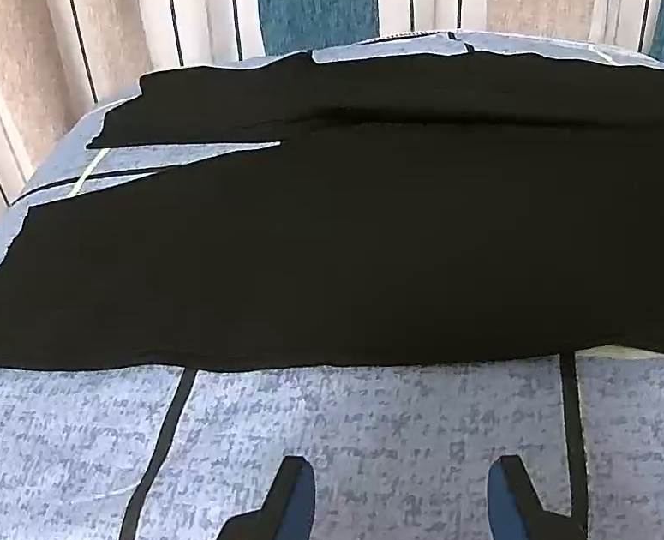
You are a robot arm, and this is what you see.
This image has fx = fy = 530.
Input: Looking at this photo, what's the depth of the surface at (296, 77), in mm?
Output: around 428 millimeters
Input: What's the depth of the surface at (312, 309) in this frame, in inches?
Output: around 9.2 inches
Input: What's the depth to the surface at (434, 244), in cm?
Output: around 25.1 centimeters
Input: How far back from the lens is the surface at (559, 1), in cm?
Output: around 51.2 centimeters
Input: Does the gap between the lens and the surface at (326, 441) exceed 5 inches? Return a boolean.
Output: true
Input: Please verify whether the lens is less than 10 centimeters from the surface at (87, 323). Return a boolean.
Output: false
